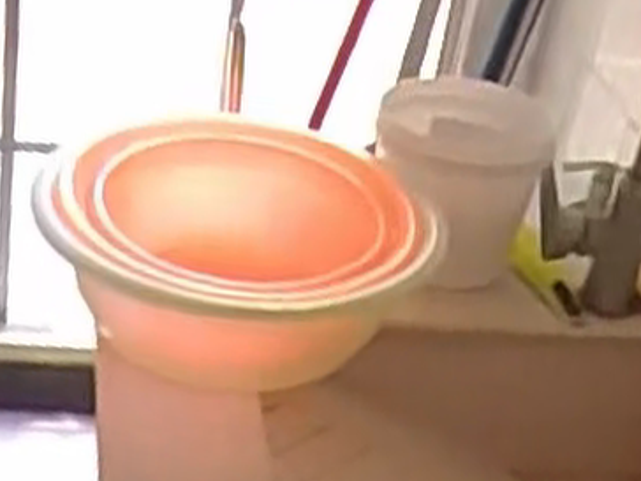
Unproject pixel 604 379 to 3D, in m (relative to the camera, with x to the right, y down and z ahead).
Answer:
(0.255, 0.126, 1.274)

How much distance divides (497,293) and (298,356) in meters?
0.33

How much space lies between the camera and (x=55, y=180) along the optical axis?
1108 mm

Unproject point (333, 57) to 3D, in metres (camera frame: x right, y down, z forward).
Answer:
(0.022, -0.346, 2.683)

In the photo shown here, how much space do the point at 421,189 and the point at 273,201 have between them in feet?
0.44

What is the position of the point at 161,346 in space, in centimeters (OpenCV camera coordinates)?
(-12.7, 8.4, 110.0)

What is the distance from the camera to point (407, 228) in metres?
1.15

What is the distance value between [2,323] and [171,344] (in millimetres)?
1211

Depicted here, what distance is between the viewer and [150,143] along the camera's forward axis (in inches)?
48.73

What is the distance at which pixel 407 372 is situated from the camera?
1.25 metres

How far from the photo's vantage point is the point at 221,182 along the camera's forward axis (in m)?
1.22

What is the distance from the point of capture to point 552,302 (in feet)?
4.43

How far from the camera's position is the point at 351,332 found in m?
1.05

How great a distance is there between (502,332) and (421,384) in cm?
8.8

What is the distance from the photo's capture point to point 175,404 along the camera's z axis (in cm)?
110.5

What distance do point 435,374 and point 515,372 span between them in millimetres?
71

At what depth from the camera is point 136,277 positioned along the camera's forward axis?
1.02 meters
